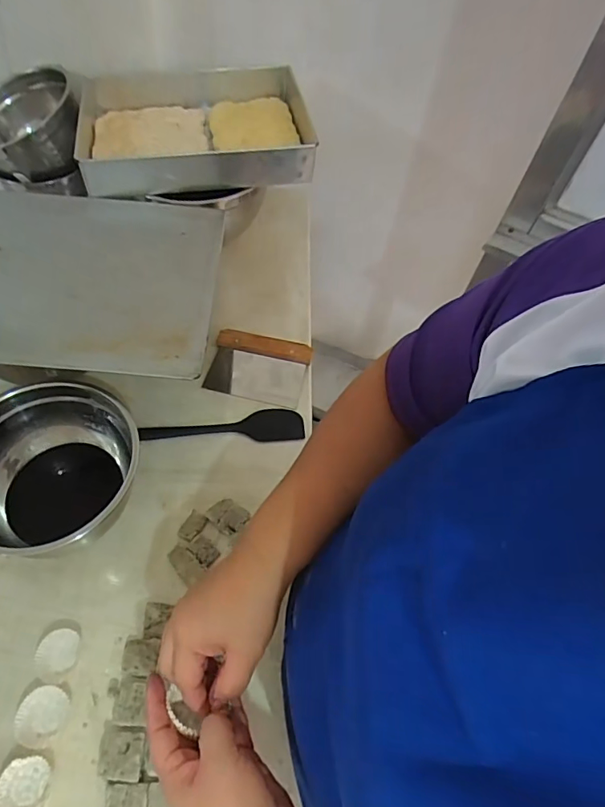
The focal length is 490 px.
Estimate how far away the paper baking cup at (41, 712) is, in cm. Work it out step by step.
Edges: (41, 685), (41, 747)
True size: about 6.3 cm
Apparent size = 747 - 685 = 62 px
Depth = focal length * true size / apparent size = 490 * 6.3 / 62 = 49.8 cm
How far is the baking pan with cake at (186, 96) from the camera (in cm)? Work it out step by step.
Edges: (75, 138), (313, 126)
True size: about 39.9 cm
Apparent size = sqrt((313 - 75)^2 + (138 - 126)^2) = 238 px
Depth = focal length * true size / apparent size = 490 * 39.9 / 238 = 82.1 cm
